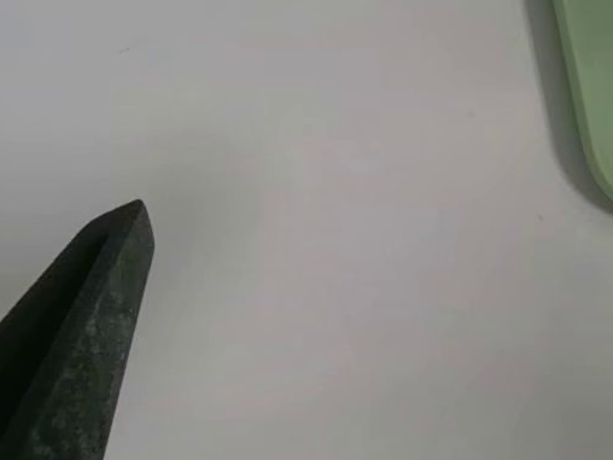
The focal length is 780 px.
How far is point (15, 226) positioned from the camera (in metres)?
0.265

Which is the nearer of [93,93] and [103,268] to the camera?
[103,268]

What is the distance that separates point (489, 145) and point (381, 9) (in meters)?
0.062

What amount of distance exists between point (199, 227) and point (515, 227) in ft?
0.365

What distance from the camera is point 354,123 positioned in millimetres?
276

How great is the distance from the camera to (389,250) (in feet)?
0.891

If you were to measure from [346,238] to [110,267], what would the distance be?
6.59 inches

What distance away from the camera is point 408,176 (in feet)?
0.902

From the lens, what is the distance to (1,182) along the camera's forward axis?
266 mm

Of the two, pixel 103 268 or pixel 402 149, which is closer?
pixel 103 268

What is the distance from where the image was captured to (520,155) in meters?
0.278

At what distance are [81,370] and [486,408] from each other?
0.200 metres

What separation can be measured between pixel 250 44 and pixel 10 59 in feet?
0.261

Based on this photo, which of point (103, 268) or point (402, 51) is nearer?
point (103, 268)

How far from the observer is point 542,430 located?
0.269 metres

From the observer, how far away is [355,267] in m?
0.270

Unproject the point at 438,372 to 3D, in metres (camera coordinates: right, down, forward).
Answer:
(0.047, 0.050, 0.269)

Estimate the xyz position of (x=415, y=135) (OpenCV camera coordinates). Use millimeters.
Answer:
(40, -33, 277)

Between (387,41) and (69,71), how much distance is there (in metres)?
0.110

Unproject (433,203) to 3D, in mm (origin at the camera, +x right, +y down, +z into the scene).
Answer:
(46, -9, 274)

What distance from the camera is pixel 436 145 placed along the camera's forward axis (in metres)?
0.277
